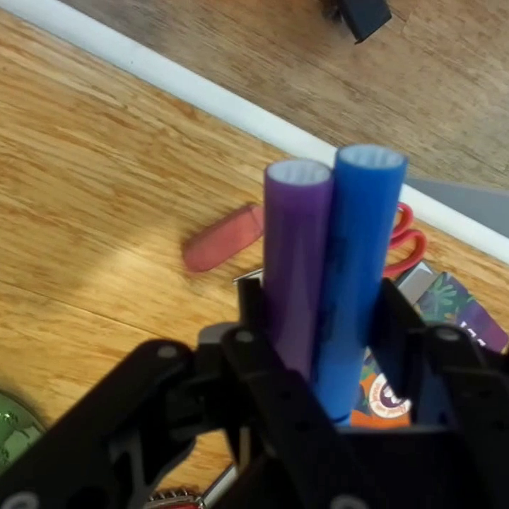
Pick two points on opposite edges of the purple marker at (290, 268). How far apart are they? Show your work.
True size ≈ 1.6 cm
Opposite edges: (263, 266), (322, 271)
Size in pixels = sqrt((322 - 263)^2 + (271 - 266)^2) = 59 px
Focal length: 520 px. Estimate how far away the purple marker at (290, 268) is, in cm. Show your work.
Distance from the camera = focal length * true size / size in pixels = 520 * 1.6 / 59 = 14.1 cm
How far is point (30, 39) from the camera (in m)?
0.276
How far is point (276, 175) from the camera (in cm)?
13.3
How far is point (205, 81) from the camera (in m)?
0.305
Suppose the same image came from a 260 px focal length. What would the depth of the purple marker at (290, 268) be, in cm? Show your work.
Distance from the camera = focal length * true size / size in pixels = 260 * 1.6 / 59 = 7.1 cm
